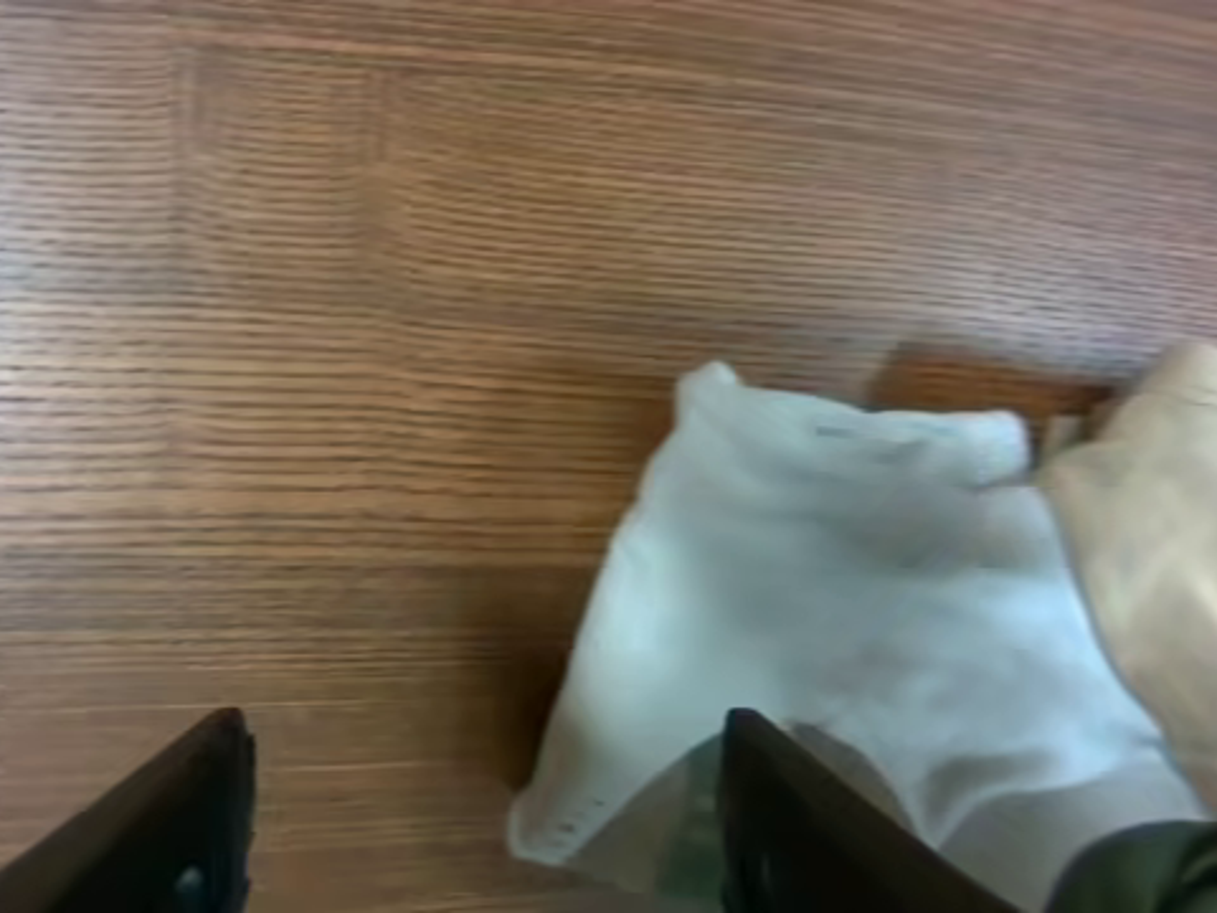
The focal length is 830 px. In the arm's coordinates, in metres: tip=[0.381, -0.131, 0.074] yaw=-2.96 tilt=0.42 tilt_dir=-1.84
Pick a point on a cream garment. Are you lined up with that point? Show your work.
Cream garment: at (1177, 495)
Going straight down, the gripper lands at: (414, 582)
Gap right in the picture ≈ 0.165 m
Gap up in the picture ≈ 0.020 m
Picture right, in the arm's axes = (cos(yaw), sin(yaw)) = (cos(-2.96), sin(-2.96)) = (-0.984, -0.181)
Picture up, in the arm's axes = (-sin(yaw), cos(yaw)) = (0.181, -0.984)
Move = gap right × picture right + gap up × picture up = 0.165 × (-0.984, -0.181) + 0.020 × (0.181, -0.984) = (-0.159, -0.050) m
Goal = tip + move = (0.381, -0.131) + (-0.159, -0.050) = (0.222, -0.181) m
Length of the move = √((-0.159)² + (-0.050)²) = 0.167 m
Lined up (within 0.02 m)? 0.167 ≥ 0.02, so no
